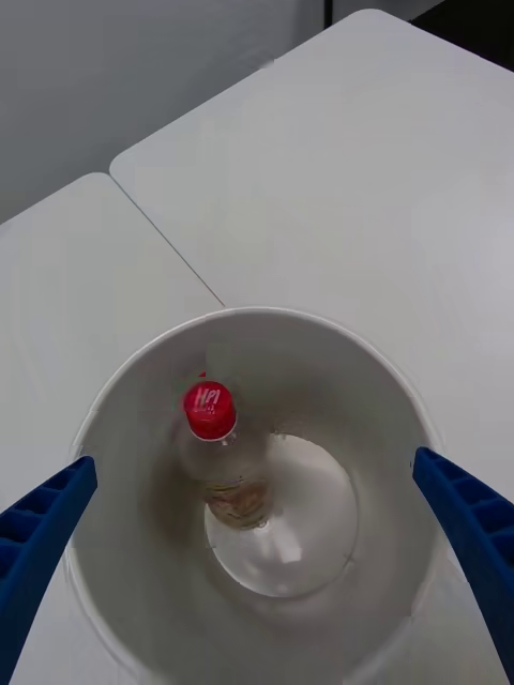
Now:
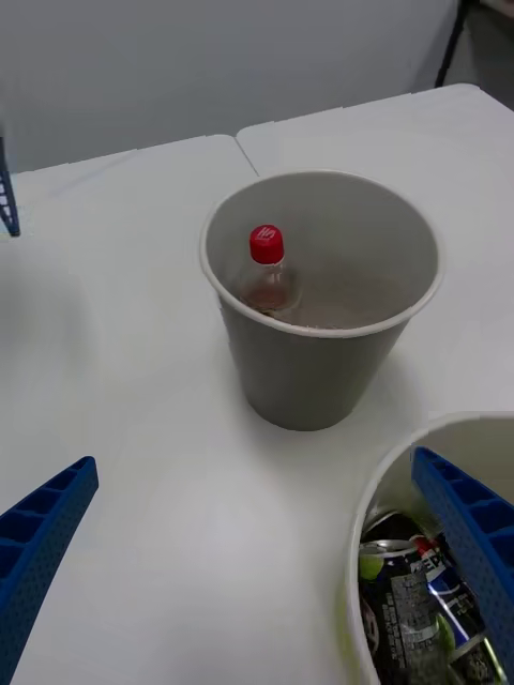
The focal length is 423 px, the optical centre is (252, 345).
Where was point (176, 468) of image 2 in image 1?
out of view
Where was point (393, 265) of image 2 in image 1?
[358, 409]
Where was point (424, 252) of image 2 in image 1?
[402, 423]
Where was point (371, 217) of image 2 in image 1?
[308, 353]
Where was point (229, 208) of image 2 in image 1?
[101, 430]
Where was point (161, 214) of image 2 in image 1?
[50, 322]
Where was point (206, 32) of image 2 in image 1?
[32, 41]
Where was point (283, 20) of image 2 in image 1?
out of view
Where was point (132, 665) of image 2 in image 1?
out of view
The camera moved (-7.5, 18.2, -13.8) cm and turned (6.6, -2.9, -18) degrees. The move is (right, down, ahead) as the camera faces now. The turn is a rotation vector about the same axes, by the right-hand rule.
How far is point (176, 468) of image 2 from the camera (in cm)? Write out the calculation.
Match in image 1: out of view, so can't triangulate
Depth by eye ~ 47.1 cm
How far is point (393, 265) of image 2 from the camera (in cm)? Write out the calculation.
Match in image 1: (358, 409)
Lens distortion: small
Corrected for the turn = (358, 409) rotated by (-6.6, 2.9, 18) degrees = (350, 495)
Shift in y = 495 - 265 = 230 px
Pixels from centre = 495 - 345 = 150 px
Depth = (focal length * move down - pixels from centre * move ahead) / shift = (423 * 18.2 - 150 * (-13.8)) / 230 = (7698.6 - (-2070)) / 230 = 9768.6 / 230 = 42.5 cm
